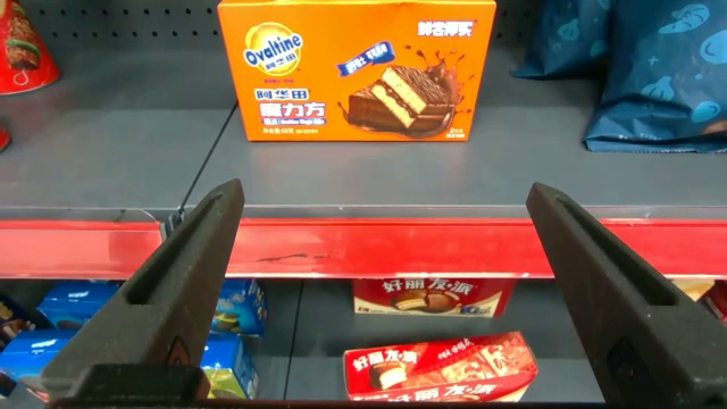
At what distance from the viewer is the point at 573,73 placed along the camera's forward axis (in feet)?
1.246

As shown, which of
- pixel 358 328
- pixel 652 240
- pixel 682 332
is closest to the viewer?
pixel 682 332

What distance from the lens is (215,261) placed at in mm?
100

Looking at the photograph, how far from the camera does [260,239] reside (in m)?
0.242

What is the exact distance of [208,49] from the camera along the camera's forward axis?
1.510ft

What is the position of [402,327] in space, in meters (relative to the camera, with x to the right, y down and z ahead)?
(0.069, 0.212, 0.632)

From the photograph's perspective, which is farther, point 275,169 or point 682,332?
point 275,169

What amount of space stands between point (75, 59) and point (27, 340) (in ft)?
1.201

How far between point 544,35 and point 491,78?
68mm

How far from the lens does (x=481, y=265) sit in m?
0.253

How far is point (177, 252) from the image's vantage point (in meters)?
0.091

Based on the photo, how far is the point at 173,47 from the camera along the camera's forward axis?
46.6cm

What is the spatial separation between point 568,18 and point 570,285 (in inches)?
13.99

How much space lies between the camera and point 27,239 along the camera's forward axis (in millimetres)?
241

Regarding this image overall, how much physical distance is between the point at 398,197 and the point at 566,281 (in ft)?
0.503

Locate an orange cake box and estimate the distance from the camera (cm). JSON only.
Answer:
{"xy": [358, 68], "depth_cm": 27.2}

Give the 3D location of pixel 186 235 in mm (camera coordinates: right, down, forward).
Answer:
(-46, 8, 96)

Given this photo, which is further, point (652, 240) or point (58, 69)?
point (58, 69)
